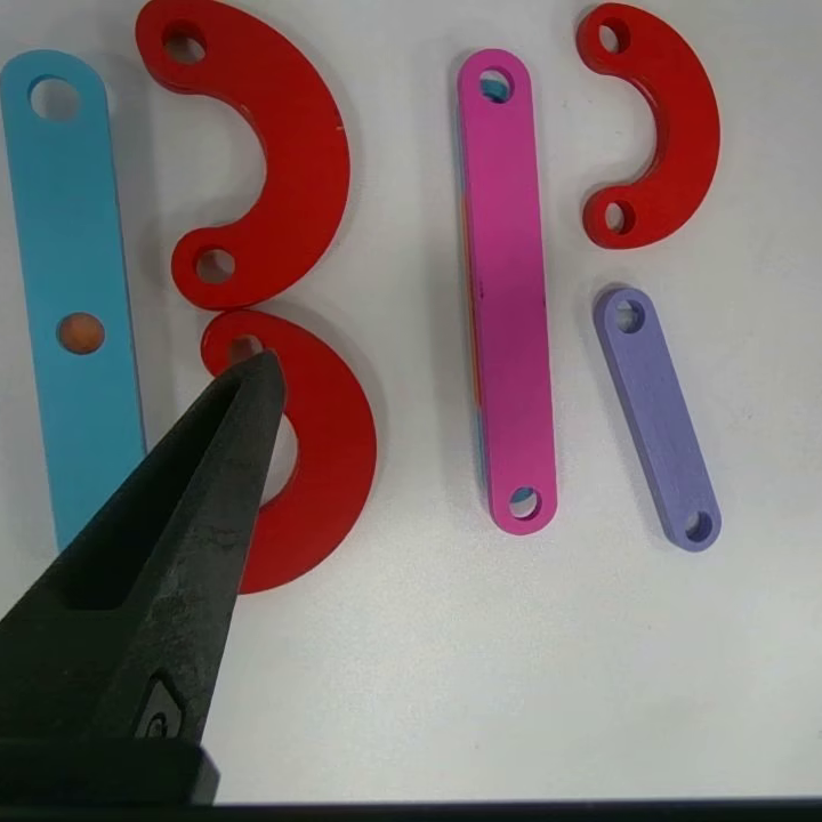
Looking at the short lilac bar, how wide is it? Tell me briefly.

That'd be about 2 centimeters.

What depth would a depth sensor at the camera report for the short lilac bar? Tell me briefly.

I'd estimate 22 centimeters.

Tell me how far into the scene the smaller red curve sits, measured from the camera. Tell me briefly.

22 centimeters or so.

